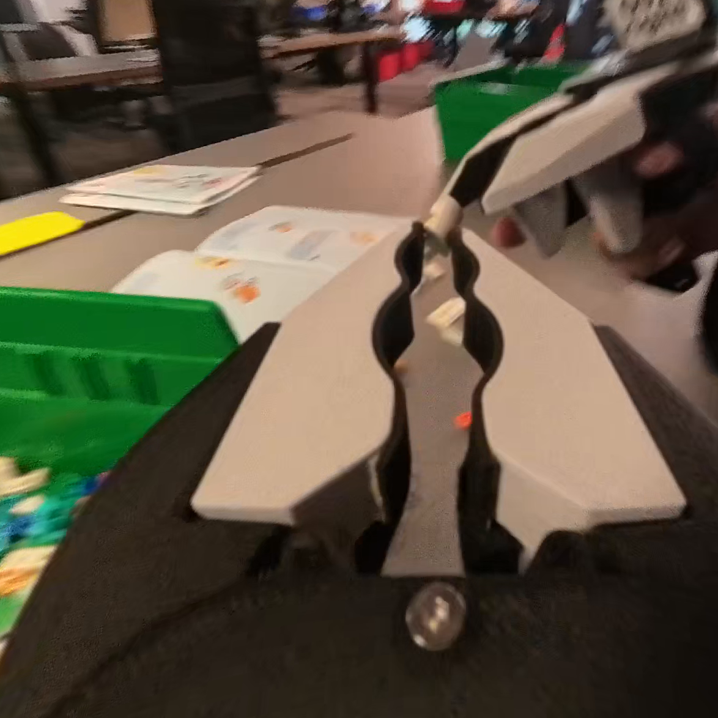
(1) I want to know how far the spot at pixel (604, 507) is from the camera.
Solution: approx. 63 millimeters
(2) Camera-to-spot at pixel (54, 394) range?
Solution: approx. 251 millimeters
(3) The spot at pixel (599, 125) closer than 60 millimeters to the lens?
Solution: no
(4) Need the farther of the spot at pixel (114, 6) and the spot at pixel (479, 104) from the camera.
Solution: the spot at pixel (114, 6)
